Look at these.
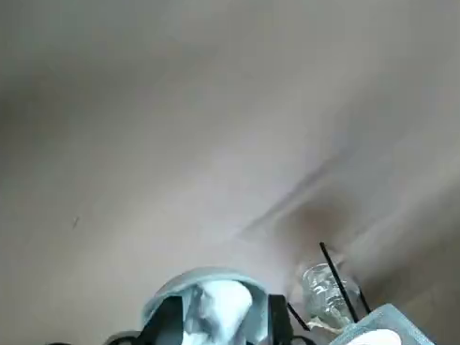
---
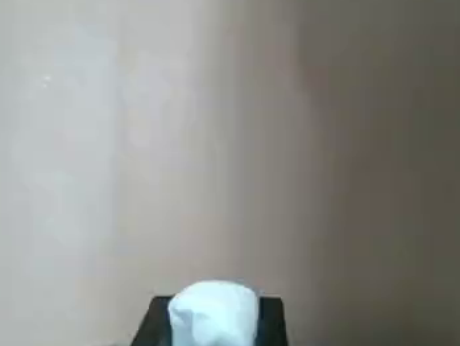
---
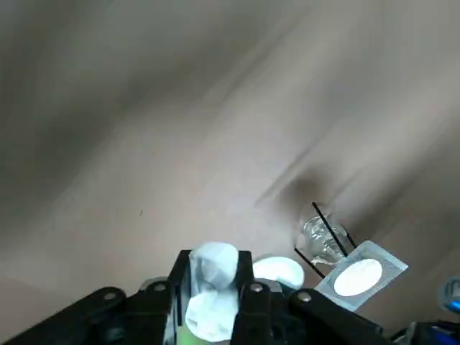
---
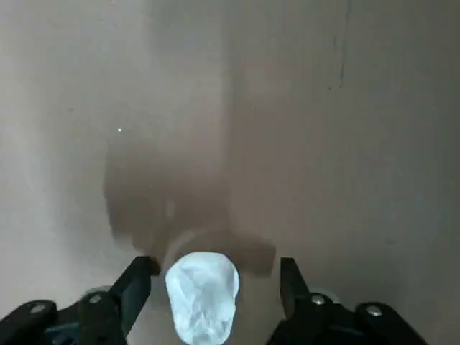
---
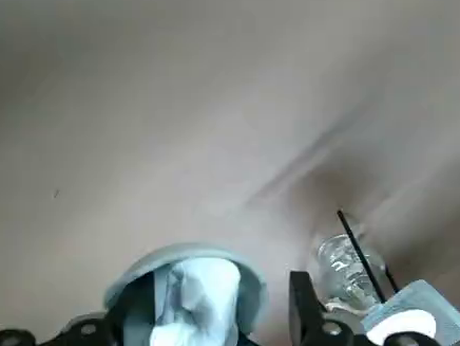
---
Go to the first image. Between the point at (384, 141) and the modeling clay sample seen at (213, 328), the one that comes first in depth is the modeling clay sample seen at (213, 328).
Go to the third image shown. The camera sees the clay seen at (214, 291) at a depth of 139 mm.
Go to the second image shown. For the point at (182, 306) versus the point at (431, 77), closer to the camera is the point at (182, 306).
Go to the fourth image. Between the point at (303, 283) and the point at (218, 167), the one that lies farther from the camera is the point at (218, 167).
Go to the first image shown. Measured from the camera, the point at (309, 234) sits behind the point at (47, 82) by 133 mm.
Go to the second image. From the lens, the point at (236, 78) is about 256 mm away.
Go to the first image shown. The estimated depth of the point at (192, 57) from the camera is 347 mm.
